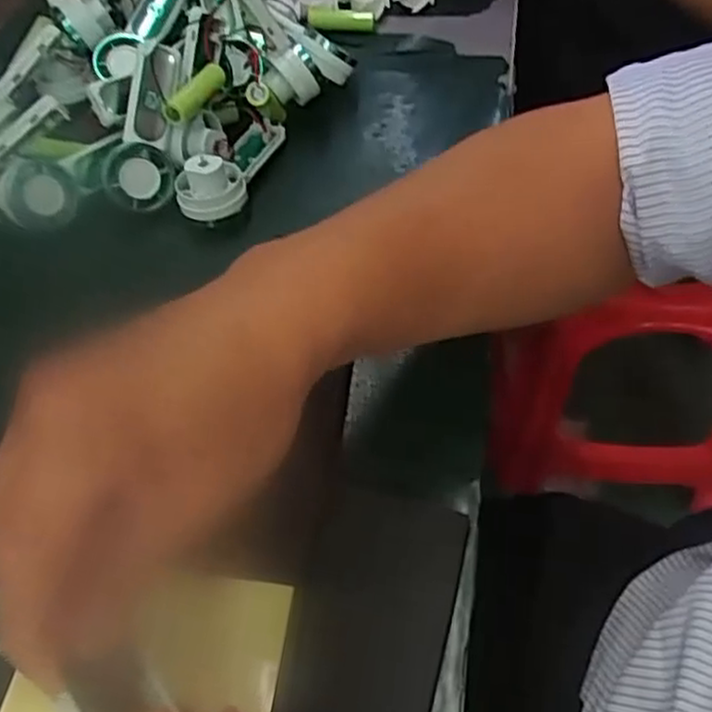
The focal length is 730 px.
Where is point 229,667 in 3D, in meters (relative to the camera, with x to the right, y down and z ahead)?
(-0.047, 0.116, 0.271)

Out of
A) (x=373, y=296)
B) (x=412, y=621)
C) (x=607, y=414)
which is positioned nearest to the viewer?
(x=373, y=296)

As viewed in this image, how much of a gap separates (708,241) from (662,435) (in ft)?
3.226

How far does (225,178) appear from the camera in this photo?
413 millimetres

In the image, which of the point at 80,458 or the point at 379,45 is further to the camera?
the point at 379,45

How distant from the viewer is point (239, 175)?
427 millimetres

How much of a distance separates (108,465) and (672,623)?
26.1 centimetres

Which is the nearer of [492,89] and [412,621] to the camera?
[412,621]

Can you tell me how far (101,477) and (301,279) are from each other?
0.288 ft

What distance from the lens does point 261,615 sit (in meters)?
0.286

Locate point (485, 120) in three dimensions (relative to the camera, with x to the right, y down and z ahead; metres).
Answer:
(0.085, -0.154, 0.479)

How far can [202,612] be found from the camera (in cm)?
28.0

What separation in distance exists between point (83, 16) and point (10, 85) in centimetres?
6.9

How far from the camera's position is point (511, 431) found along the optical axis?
99.9cm

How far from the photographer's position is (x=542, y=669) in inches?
22.83

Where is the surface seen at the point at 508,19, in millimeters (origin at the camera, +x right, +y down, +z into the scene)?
(112, -248, 539)

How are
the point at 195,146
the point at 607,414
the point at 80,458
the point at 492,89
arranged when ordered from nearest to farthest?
the point at 80,458
the point at 195,146
the point at 492,89
the point at 607,414

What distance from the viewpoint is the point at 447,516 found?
0.308 m

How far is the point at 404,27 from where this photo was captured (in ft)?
1.765

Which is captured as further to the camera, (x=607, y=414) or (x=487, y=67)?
(x=607, y=414)

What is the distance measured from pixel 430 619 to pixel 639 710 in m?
0.112

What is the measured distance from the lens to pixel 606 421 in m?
1.175

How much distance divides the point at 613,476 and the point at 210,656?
85.1 centimetres
